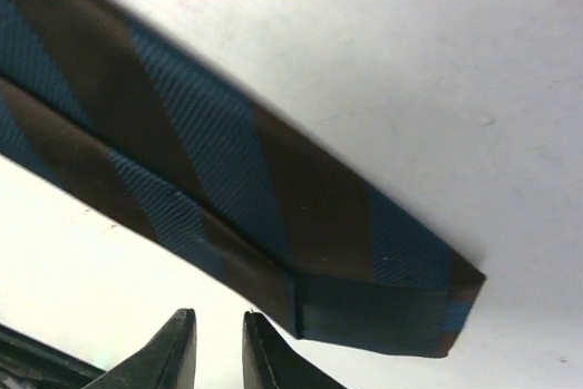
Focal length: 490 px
distance camera the fabric at (35, 68)
I need it in millimeters. A rough figure will do.

107 millimetres.

How far do the fingertips need to slide left or right to match up with the fabric at (35, 68), in millimeters? A rough figure will do.

40 millimetres left.

